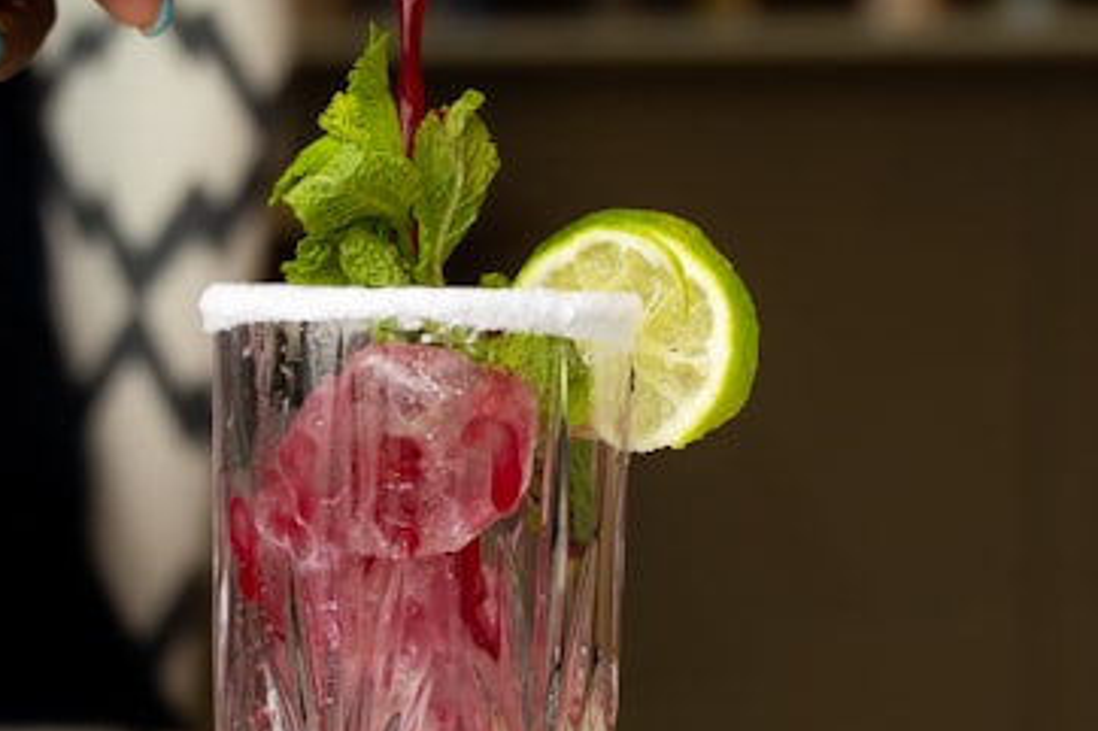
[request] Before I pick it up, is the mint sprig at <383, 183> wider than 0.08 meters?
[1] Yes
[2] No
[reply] [2]
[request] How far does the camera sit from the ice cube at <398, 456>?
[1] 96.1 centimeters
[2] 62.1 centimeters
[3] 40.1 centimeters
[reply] [2]
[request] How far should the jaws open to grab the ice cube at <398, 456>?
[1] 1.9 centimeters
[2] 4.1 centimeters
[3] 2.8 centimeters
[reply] [2]
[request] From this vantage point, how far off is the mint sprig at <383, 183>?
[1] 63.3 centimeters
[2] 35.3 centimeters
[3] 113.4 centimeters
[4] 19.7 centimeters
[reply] [1]
